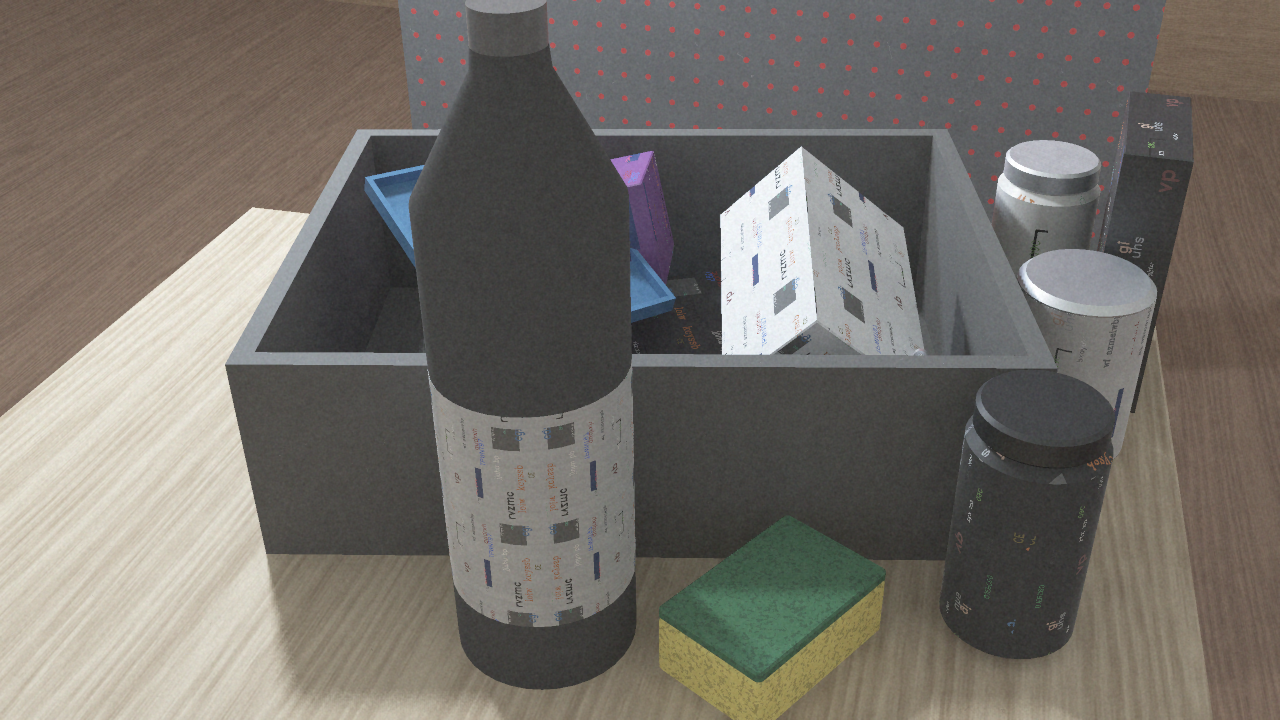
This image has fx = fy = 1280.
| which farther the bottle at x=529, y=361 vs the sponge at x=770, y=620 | sponge |
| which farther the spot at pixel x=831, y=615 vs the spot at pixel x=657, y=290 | spot at pixel x=657, y=290 |
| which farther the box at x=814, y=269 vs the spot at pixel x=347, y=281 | spot at pixel x=347, y=281 |
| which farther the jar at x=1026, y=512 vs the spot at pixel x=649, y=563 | spot at pixel x=649, y=563 |
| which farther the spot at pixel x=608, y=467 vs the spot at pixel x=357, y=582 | spot at pixel x=357, y=582 |
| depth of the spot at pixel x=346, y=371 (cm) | 62.0 |
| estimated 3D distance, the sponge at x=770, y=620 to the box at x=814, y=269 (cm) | 18.5 |
